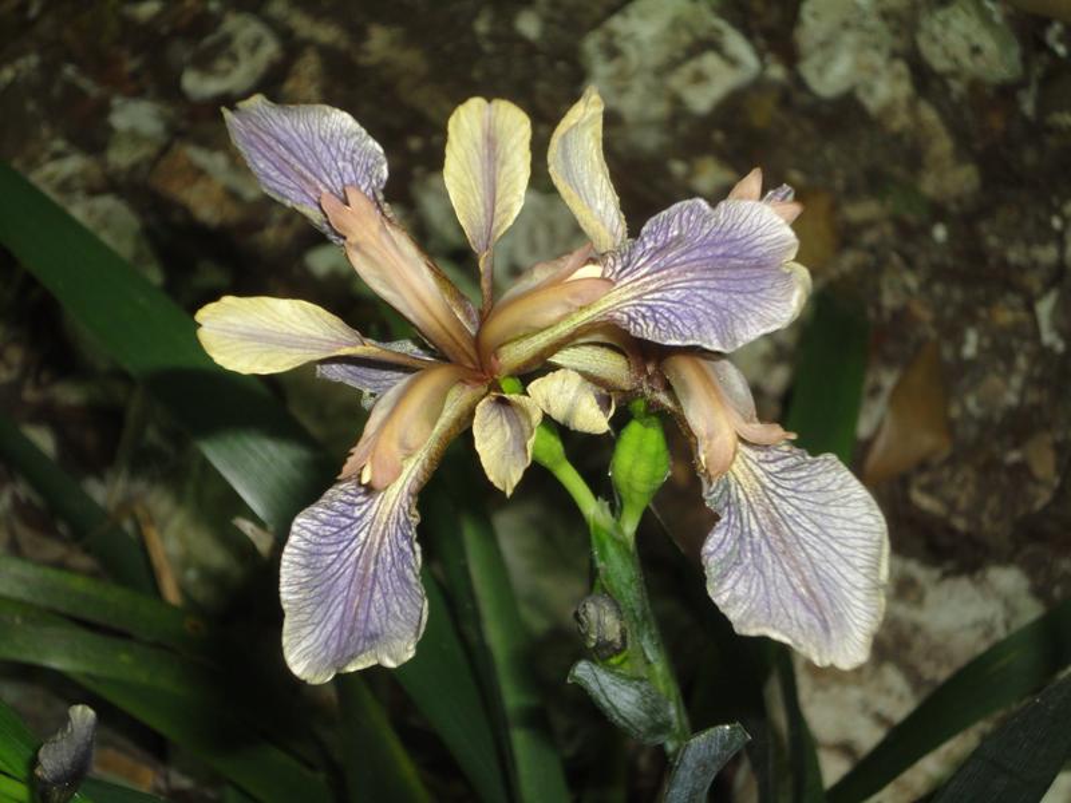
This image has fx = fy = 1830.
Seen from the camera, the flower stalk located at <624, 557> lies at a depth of 22.4 cm.
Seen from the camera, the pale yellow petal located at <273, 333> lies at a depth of 21.7 cm.
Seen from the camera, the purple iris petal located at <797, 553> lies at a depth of 21.0 cm.
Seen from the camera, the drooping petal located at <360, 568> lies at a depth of 21.5 cm.
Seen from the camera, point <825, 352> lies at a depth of 29.9 cm.
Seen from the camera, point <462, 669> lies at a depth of 28.1 cm.
